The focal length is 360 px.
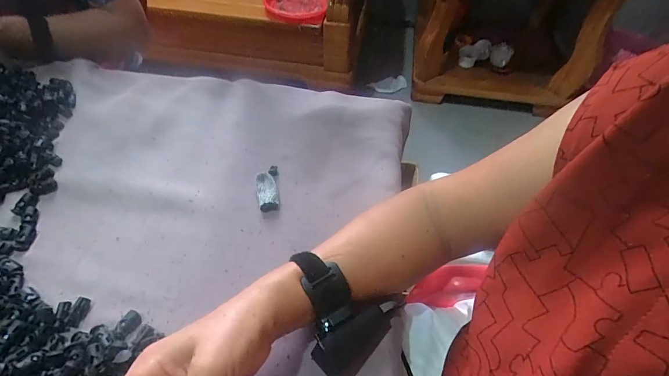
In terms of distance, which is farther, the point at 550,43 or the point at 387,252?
the point at 550,43

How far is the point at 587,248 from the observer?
0.21 metres

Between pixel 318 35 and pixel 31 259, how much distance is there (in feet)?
3.48

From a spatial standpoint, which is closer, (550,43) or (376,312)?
(376,312)

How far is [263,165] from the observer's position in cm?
47.7

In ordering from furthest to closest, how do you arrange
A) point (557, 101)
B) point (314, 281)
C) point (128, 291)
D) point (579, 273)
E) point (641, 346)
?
point (557, 101)
point (128, 291)
point (314, 281)
point (579, 273)
point (641, 346)

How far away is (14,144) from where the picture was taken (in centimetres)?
45.9

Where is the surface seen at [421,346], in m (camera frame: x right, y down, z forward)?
(0.097, 0.177, 0.398)

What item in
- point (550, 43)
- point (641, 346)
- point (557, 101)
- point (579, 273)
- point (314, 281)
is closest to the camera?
point (641, 346)

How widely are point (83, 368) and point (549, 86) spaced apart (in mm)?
1430

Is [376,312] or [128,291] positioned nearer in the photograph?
[376,312]

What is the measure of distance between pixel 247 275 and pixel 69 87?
18.59 inches

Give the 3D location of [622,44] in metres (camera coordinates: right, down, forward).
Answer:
(1.033, -0.515, 1.277)

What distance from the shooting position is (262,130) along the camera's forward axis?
0.52 meters

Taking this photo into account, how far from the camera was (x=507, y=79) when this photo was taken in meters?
1.45

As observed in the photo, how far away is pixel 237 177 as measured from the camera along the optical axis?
1.550 feet

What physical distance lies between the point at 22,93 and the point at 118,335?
1.455ft

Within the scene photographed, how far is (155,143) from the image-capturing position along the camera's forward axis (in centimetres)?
50.6

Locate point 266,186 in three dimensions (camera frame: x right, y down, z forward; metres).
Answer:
(-0.087, -0.002, 0.456)

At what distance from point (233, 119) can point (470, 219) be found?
382 millimetres

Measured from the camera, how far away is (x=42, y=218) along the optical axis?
0.42m

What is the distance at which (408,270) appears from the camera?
345mm

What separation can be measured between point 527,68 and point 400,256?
4.676 ft
